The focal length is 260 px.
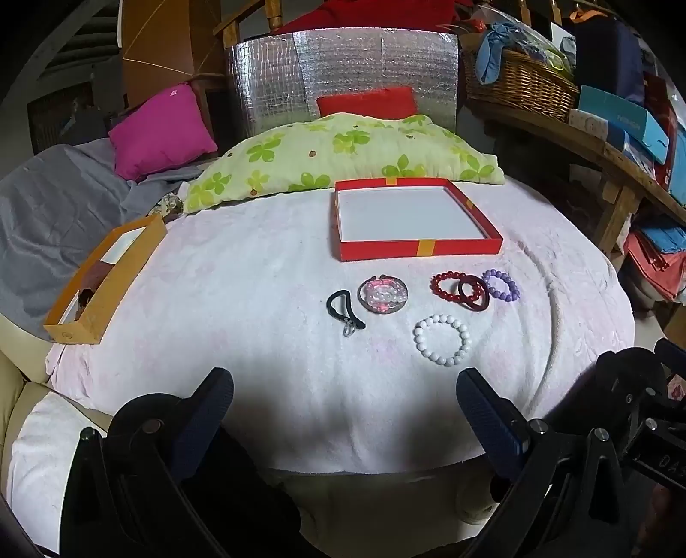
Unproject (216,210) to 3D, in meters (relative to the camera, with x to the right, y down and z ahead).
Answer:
(-0.325, -0.218, 0.599)

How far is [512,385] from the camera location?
24.9 cm

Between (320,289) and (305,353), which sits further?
(320,289)

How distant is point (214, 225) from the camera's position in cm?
52.7

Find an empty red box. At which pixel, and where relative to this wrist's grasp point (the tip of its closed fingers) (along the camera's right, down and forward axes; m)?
(418, 248), offset (0.112, -0.102, 0.240)

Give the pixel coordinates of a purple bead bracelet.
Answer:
(500, 285)

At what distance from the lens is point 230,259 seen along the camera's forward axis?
1.378ft

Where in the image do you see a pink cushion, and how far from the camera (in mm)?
(161, 128), 612 mm

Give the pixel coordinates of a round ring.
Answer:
(383,294)

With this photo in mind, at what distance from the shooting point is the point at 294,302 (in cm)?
34.0

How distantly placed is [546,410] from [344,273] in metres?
0.351

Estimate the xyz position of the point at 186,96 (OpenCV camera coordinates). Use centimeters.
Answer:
(-58.0, -73.4, 63.4)

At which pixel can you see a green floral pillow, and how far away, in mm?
(343, 150), 584 mm

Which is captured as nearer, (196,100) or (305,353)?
(305,353)

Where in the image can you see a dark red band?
(473, 291)

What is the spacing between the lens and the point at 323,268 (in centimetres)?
38.5

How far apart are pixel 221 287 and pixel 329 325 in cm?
18.5

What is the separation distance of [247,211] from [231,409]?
0.452 metres

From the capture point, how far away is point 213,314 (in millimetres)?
335

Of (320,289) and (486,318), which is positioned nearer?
(486,318)

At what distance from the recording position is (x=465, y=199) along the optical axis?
0.475 meters

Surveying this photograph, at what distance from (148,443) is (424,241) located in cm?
37.5

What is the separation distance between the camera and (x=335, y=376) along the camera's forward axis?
273 mm
